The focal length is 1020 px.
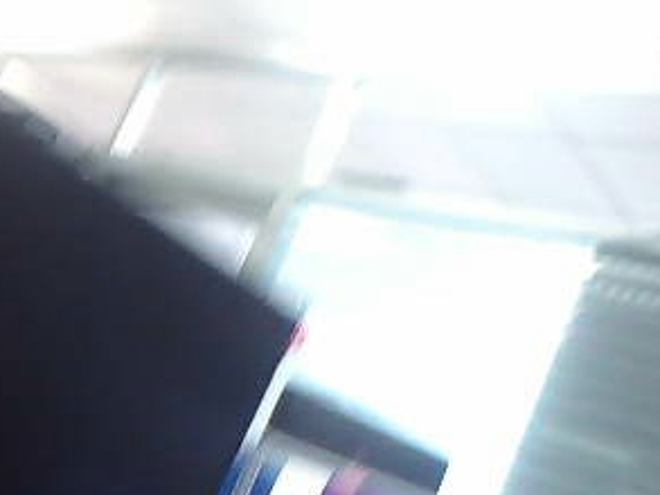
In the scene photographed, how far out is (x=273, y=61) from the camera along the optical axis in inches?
138.23

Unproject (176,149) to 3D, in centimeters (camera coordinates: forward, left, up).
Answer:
(363.4, 52.5, 33.2)

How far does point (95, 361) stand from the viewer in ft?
2.235

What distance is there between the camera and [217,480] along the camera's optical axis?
2.585 ft

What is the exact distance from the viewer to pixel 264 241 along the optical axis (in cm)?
306.8

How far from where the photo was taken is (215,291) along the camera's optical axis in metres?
0.749

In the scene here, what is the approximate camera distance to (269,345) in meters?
0.805

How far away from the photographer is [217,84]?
12.055 ft

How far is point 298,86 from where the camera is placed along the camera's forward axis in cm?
346.4

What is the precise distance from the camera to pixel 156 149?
3.686 metres

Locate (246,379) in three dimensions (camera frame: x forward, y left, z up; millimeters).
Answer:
(792, 65, -102)

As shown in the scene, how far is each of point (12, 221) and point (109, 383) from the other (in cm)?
13.4

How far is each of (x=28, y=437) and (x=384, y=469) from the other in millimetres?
954

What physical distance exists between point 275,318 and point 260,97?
9.172 feet

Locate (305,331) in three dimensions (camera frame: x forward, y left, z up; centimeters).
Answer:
(83.4, 2.0, -6.9)
